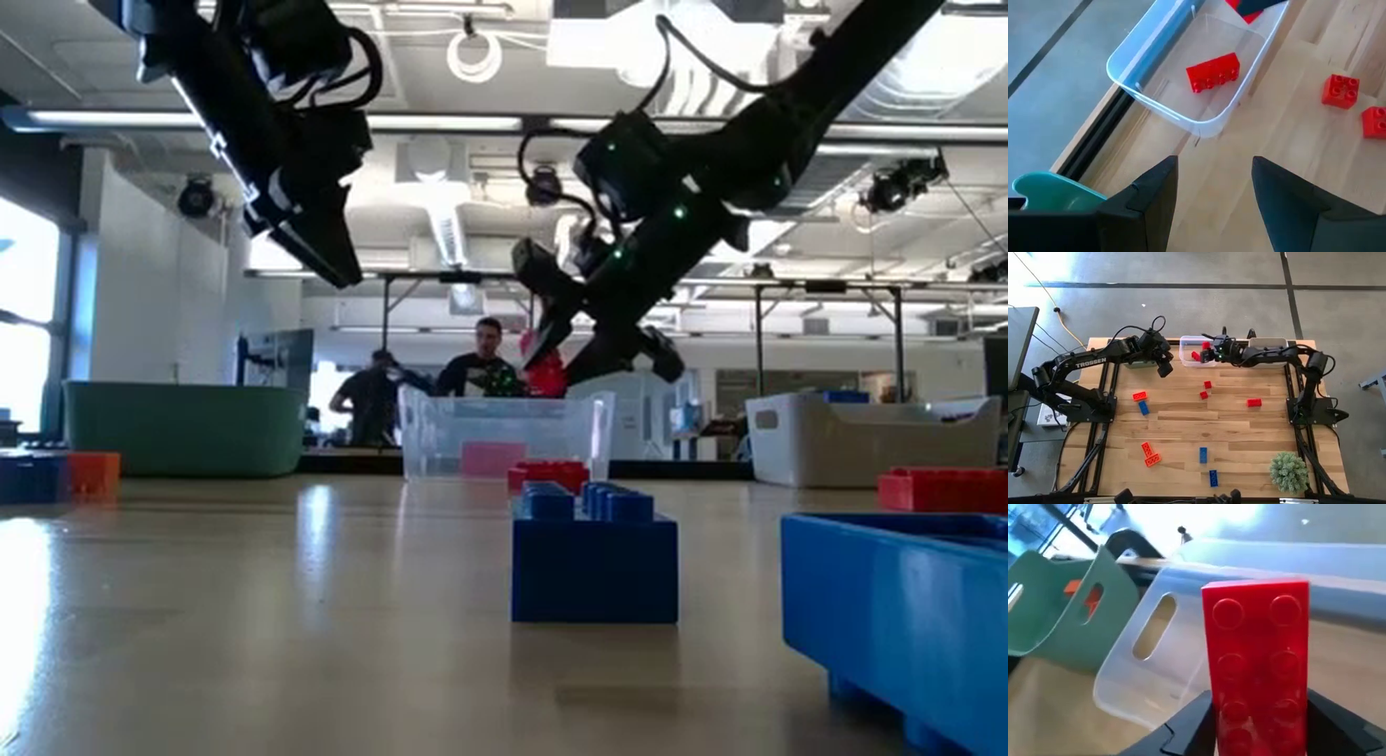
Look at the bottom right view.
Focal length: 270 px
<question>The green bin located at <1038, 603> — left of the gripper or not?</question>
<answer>Yes</answer>
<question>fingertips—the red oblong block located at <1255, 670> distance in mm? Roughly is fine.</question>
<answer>27 mm</answer>
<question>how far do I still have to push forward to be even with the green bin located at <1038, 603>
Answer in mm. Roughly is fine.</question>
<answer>291 mm</answer>
